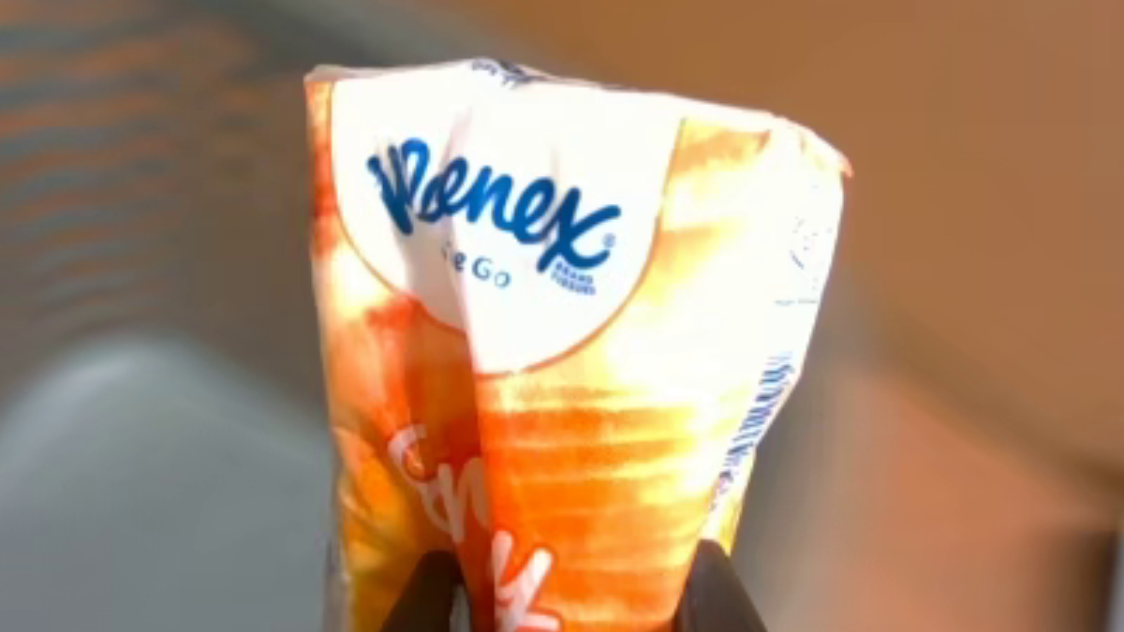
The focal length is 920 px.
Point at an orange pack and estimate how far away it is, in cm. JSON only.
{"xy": [574, 228], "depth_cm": 7.8}
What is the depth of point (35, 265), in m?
0.378
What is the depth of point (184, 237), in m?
0.398
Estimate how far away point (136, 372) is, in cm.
44.6
